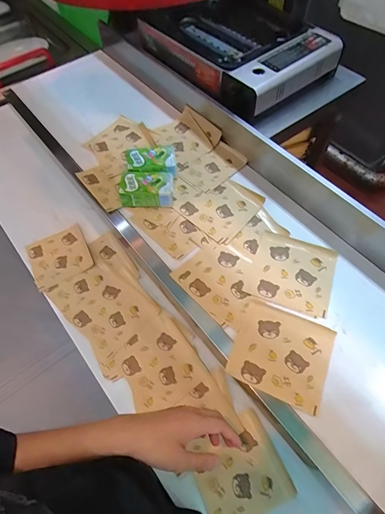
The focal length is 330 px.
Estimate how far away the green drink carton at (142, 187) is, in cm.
70.2
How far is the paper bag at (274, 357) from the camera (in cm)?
53.5
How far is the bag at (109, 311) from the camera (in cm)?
72.4
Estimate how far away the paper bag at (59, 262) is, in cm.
78.1
